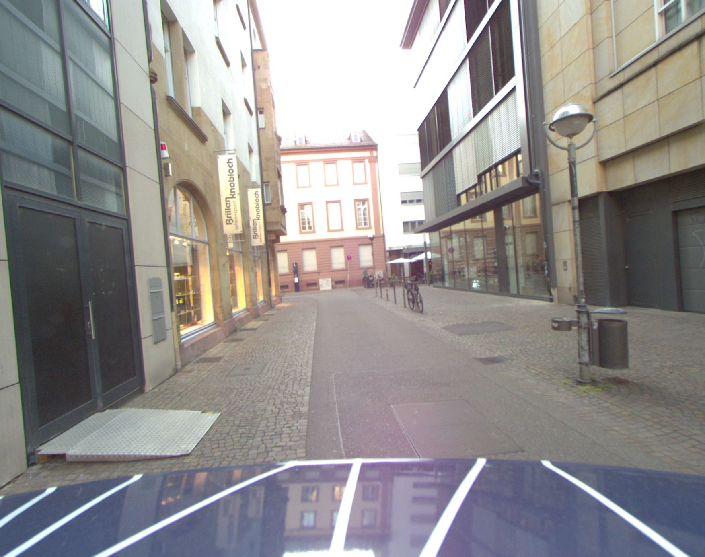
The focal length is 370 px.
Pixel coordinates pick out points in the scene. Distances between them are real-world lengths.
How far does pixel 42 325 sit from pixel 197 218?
6217mm

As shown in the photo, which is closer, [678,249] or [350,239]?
[678,249]

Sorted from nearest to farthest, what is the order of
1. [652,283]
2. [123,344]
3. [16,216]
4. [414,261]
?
1. [16,216]
2. [123,344]
3. [652,283]
4. [414,261]

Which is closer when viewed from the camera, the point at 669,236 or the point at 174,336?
the point at 174,336

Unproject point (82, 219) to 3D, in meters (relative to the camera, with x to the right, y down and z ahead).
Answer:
(-3.06, -0.67, 4.20)

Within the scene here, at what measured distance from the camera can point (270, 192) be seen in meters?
18.4

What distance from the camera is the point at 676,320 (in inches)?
315

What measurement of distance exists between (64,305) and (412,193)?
113ft

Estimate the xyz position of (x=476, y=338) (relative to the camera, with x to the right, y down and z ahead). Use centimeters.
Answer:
(287, 139, 843)

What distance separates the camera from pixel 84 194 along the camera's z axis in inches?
187

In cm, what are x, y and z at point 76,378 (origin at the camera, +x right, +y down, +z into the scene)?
(-287, 104, 386)

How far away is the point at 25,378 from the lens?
10.3 ft

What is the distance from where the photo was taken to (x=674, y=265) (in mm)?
8208

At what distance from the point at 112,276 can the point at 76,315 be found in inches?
33.5

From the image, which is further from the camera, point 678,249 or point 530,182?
point 530,182

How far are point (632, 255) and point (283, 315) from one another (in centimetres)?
1199

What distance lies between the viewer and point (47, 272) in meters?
3.58

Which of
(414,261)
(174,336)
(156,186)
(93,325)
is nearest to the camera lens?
(93,325)

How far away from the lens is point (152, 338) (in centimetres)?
545

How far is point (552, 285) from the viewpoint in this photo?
37.5ft

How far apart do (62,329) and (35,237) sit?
38.0 inches

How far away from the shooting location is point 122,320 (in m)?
4.80

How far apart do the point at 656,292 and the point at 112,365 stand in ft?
36.4
